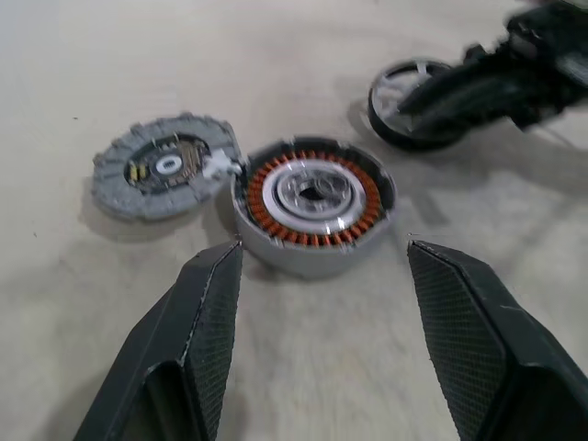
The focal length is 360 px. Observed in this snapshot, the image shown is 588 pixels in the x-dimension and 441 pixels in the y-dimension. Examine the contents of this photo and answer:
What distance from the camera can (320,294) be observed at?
190 millimetres

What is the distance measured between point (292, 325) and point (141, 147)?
0.498 ft

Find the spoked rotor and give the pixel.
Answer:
(388, 96)

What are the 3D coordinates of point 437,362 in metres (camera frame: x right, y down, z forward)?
(0.035, 0.034, 0.088)

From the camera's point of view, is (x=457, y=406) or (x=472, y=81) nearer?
(x=457, y=406)

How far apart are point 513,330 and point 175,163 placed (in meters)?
0.20

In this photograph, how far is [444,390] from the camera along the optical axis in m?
0.09

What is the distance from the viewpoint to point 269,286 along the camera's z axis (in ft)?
0.63

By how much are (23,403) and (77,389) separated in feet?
0.07

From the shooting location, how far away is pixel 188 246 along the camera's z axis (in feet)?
0.68

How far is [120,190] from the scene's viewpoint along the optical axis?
20.5 cm

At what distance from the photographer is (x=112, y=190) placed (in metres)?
0.21

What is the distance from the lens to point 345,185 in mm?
212

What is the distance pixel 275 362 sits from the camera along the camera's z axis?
0.17 meters

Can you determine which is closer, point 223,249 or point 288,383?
point 223,249

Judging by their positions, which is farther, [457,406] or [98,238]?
[98,238]

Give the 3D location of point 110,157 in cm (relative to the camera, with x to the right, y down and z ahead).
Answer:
(-11.5, -4.1, 22.4)

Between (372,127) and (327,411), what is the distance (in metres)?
0.22
